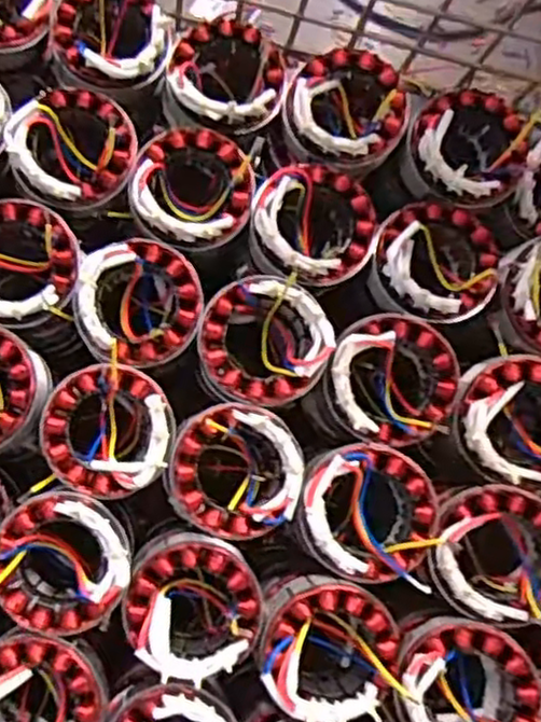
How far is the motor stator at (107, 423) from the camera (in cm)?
51.8
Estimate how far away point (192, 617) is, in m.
0.476
